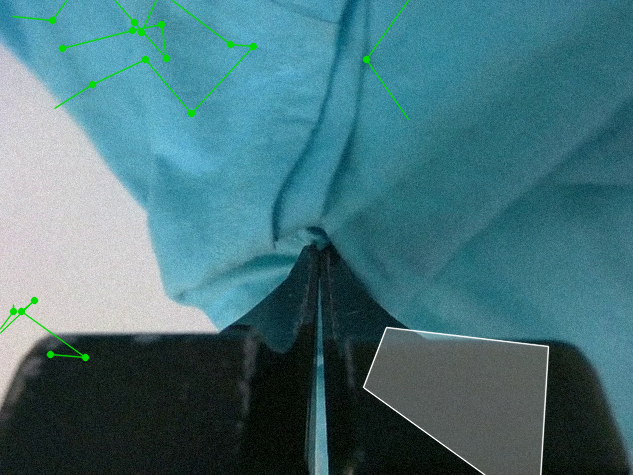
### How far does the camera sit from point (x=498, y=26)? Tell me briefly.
Around 5.1 in.

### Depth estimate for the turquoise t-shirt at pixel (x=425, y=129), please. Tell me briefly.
Close to 5.9 in.

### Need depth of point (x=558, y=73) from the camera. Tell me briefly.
5.1 in, roughly.

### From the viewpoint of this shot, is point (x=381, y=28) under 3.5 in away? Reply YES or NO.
NO

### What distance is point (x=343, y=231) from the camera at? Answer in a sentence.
It's about 6.7 in away.

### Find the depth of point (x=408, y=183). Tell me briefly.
Roughly 6.2 in.

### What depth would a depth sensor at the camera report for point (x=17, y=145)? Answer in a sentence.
The depth is 7.1 in.

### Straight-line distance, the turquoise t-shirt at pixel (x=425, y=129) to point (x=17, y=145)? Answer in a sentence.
My estimate is 7.4 in.

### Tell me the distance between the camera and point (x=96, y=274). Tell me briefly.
7.5 in from the camera.

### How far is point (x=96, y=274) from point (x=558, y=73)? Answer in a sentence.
That's roughly 8.5 in.

